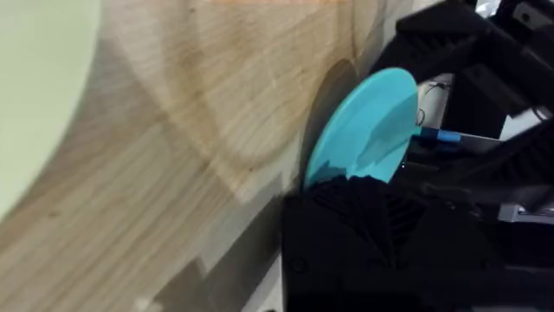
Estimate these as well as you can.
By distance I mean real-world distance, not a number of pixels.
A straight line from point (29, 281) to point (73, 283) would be 0.4 inches long.
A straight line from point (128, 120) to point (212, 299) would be 3.3 inches long.
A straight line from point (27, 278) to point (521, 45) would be 11.6 inches long.
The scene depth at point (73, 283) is 2.8 inches.
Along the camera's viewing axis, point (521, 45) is 8.8 inches out.
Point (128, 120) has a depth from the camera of 3.0 inches.
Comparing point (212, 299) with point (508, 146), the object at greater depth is point (508, 146).
